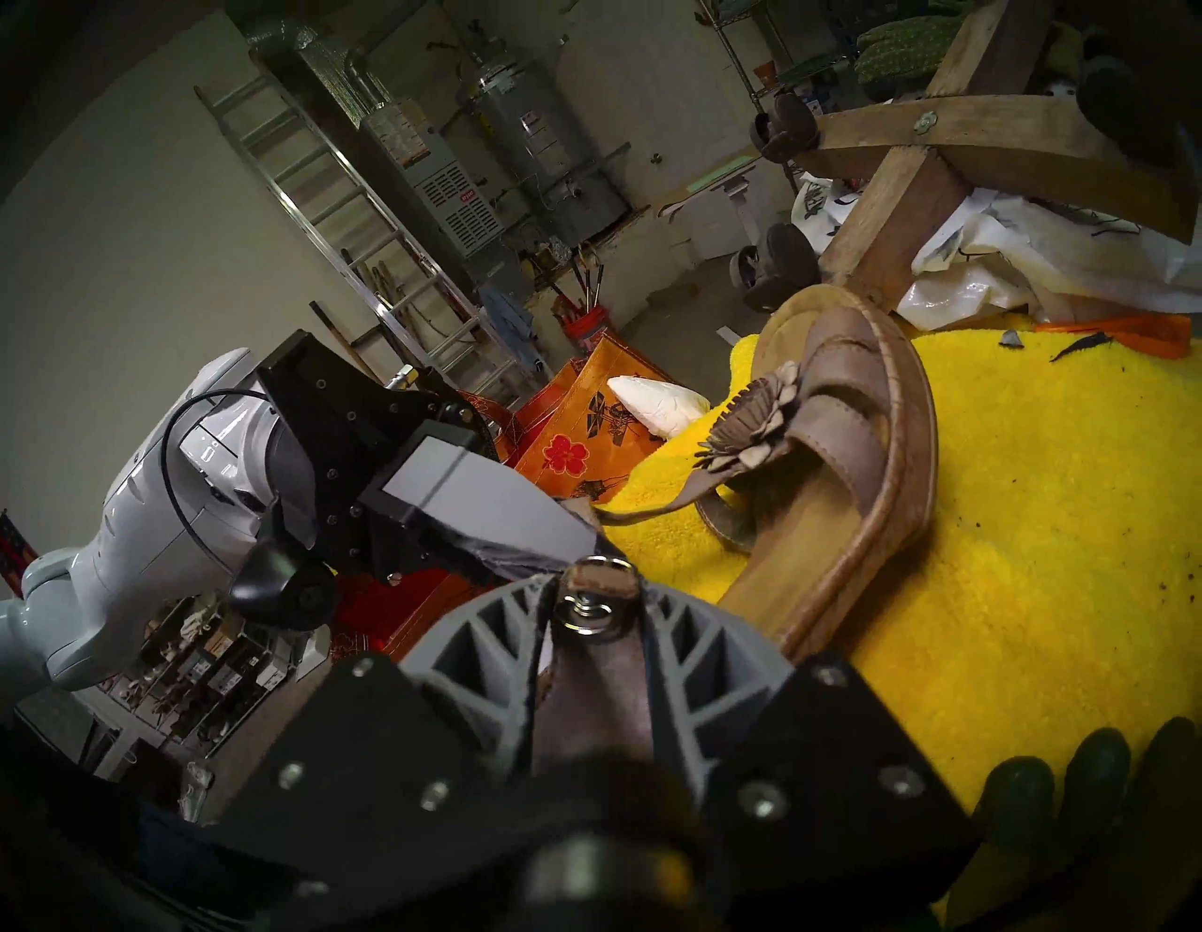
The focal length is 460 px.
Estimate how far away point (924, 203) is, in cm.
22.2
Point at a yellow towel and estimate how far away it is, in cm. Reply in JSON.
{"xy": [1040, 520], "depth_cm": 12.9}
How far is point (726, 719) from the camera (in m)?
0.070
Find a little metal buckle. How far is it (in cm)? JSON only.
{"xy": [588, 615], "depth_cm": 10.7}
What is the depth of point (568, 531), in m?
0.130
